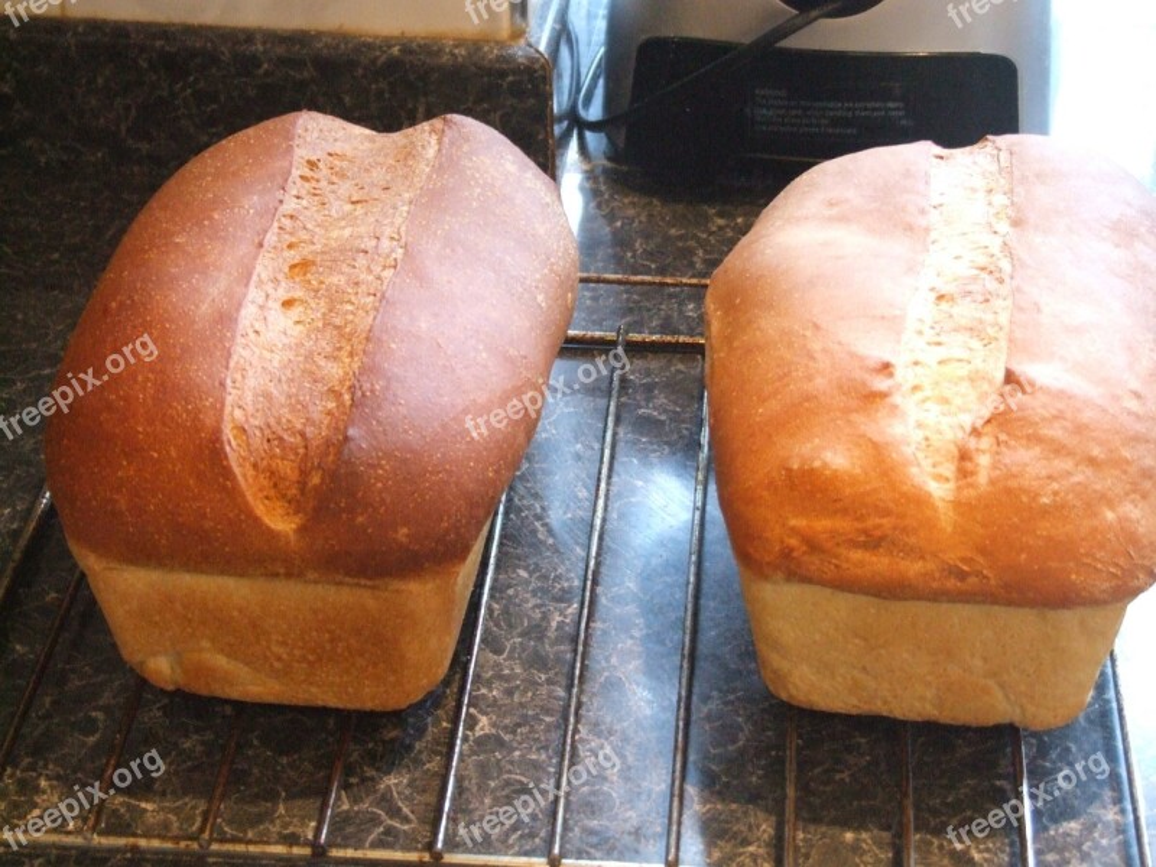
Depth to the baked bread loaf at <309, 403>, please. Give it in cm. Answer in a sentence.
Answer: The camera sees the baked bread loaf at <309, 403> at a depth of 66.0 centimeters.
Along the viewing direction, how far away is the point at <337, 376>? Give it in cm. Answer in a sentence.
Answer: The camera is separated from the point at <337, 376> by 66.5 centimeters.
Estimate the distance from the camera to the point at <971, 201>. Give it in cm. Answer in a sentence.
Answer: The point at <971, 201> sits 73.2 centimeters from the camera.
